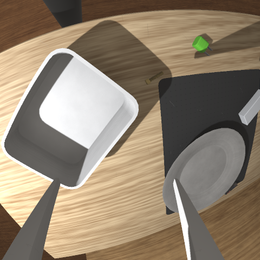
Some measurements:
Is the gap between the fingertips and the plate at 206,168 smaller than 20 centimetres? Reply YES or NO.
NO.
How far would my fingertips travel in a straight line to get to the plug?
Around 26.5 centimetres.
Is the tool tip left of the block? Reply YES or NO.
YES.
I'd like the distance from the camera to the block.
Around 34.7 centimetres.
